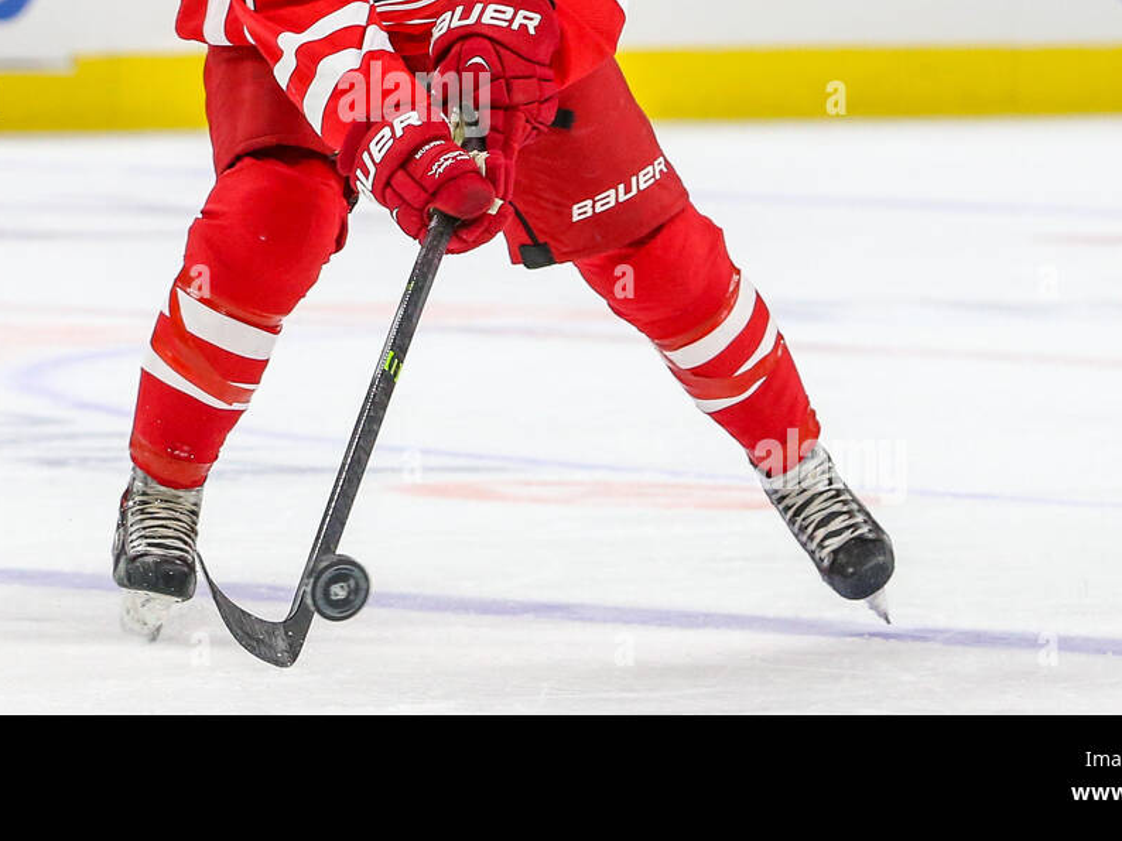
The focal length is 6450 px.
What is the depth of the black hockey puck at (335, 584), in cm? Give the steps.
Edge pixels: (338, 553), (338, 622)
Actual size ~ 6.5 cm
Size in pixels = 622 - 553 = 69 px
Depth = focal length * actual size / size in pixels = 6450 * 6.5 / 69 = 607.6 cm
